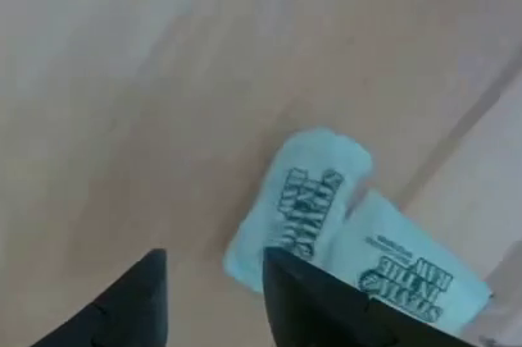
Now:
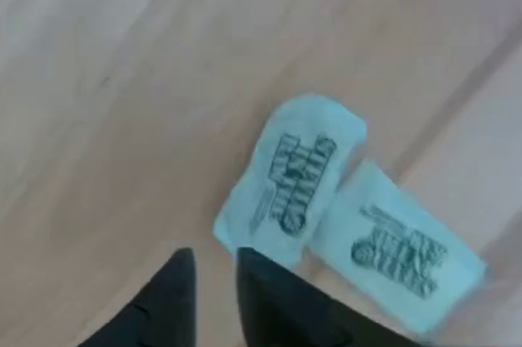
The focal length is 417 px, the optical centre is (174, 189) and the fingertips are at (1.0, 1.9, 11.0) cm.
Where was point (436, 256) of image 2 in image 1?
[443, 283]
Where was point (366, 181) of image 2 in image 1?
[372, 210]
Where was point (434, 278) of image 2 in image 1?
[441, 304]
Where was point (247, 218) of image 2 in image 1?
[257, 250]
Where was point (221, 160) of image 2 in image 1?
[229, 195]
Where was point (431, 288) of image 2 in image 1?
[438, 314]
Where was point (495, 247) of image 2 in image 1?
[499, 273]
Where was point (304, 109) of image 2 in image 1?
[312, 142]
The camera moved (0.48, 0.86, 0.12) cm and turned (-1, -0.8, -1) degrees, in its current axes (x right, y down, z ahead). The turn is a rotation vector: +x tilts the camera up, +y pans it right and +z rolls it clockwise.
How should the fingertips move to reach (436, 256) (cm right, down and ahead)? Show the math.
Match in image 1: (443, 283)
Lens distortion: small
Corrected for the turn = (443, 283) rotated by (1, 0.8, 1) degrees = (449, 281)
Disparity in y = 281 - 256 = 25 px
Pixels from centre = 281 - 189 = 92 px
Depth = (focal length × move down - pixels from centre × move ahead) / disparity = (417 × 0.86 - 92 × 0.12) / 25 = (358.62 - 11.04) / 25 = 347.58 / 25 = 13.9 cm
Right of the camera ≈ 8.9 cm
Down from the camera ≈ 2.3 cm
Offset = (right, down, depth) - fingertips = (8.9, 2.3, 13.9) - (1.0, 1.9, 11.0) = (7.9, 0.4, 2.9) cm
If I closed now, would that point be between the fingertips? no
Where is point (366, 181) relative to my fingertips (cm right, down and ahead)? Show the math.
Match in image 1: (372, 210)
Lens distortion: small
Corrected for the turn = (372, 210) rotated by (1, 0.8, 1) degrees = (379, 206)
Disparity in y = 206 - 181 = 25 px
Pixels from centre = 206 - 189 = 17 px
Depth = (focal length × move down - pixels from centre × move ahead) / disparity = (417 × 0.86 - 17 × 0.12) / 25 = (358.62 - 2.04) / 25 = 356.58 / 25 = 14.3 cm
Right of the camera = (x - centre x) × depth / focal length = (366 - 174) × 14.3 / 417 = 6.6 cm
Down from the camera = (y - centre y) × depth / focal length = (181 - 189) × 14.3 / 417 = -0.3 cm
Offset = (right, down, depth) - fingertips = (6.6, -0.3, 14.3) - (1.0, 1.9, 11.0) = (5.6, -2.2, 3.3) cm
If I closed now, would that point be between the fingertips? no
